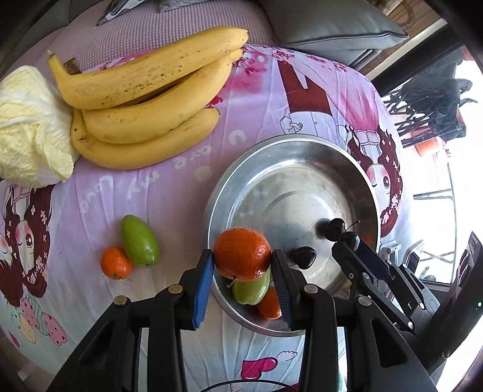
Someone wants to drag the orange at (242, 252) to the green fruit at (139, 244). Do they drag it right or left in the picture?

left

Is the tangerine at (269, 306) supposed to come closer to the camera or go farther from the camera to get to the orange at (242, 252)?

closer

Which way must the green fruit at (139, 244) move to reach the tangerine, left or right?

right

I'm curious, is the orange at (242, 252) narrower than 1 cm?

Nope

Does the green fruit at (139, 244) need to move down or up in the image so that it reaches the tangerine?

down

